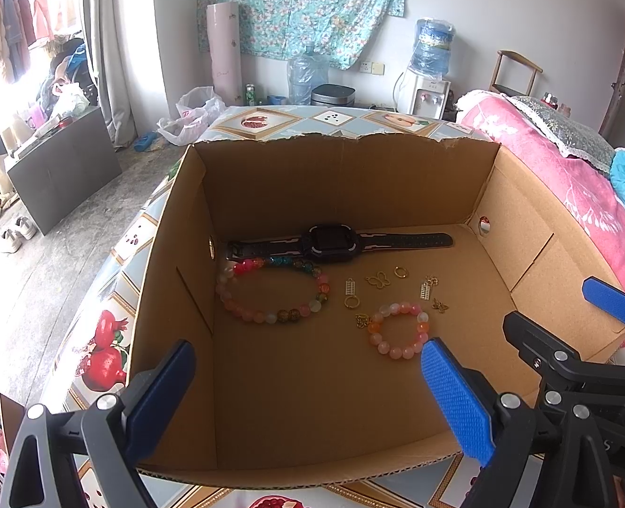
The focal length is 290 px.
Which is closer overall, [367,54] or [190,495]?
[190,495]

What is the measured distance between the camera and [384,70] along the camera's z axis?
1678 millimetres

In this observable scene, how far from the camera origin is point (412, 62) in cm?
150.1

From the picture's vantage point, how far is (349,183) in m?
0.25

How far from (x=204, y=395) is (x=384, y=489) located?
135mm

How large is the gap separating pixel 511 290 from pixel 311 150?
0.24m

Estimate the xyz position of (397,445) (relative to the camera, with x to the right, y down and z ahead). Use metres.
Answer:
(0.059, 0.130, 0.160)

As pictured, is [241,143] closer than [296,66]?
Yes

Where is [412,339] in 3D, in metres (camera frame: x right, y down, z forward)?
(0.080, 0.067, 0.213)

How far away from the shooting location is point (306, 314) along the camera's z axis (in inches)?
8.85

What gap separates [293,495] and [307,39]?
2088 mm

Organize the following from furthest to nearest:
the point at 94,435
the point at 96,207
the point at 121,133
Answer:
the point at 121,133 → the point at 96,207 → the point at 94,435

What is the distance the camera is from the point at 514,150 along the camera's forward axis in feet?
1.62

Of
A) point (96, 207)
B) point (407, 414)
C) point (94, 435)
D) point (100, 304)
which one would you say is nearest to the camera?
point (94, 435)

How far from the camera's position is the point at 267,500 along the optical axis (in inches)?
5.14

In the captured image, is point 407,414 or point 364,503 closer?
point 364,503

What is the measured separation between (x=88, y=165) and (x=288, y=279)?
1350mm

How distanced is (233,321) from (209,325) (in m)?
0.02

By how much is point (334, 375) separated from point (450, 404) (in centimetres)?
12.7

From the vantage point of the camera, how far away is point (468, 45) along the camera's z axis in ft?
4.57

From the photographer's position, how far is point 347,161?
235 millimetres

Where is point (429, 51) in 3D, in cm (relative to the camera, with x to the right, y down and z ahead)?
(72.4, -126.3, 135.7)

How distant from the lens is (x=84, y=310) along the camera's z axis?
0.22m
